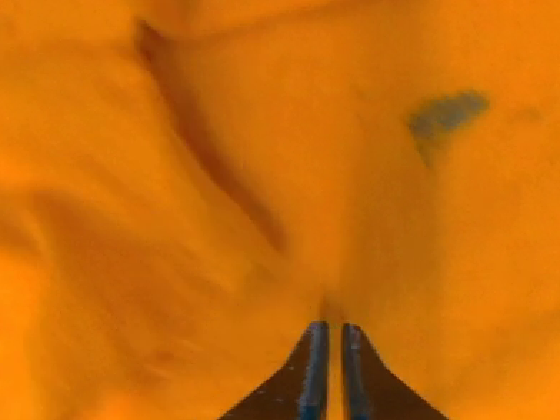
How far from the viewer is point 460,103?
0.453ft

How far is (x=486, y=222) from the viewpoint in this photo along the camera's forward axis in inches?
5.58

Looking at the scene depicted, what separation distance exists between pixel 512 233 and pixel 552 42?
0.05 m

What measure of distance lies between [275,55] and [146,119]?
3.6 cm

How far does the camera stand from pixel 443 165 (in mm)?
141

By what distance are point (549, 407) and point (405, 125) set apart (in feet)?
0.30

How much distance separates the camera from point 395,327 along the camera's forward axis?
150mm

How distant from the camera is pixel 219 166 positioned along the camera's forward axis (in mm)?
148

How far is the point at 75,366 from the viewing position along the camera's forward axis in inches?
6.42

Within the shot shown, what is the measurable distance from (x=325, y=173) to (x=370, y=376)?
5.9cm

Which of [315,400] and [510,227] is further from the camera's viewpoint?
[510,227]

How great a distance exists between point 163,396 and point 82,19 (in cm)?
10.2

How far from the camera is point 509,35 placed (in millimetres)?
134

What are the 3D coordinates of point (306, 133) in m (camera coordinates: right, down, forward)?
(0.007, -0.019, 0.144)

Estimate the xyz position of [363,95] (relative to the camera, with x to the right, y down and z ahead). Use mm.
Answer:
(21, -28, 141)

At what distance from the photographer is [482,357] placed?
0.15 m

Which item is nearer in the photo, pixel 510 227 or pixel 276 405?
pixel 276 405

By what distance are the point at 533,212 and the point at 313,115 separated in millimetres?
62

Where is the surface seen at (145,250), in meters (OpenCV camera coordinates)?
(-0.036, 0.011, 0.155)

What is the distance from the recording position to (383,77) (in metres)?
0.14
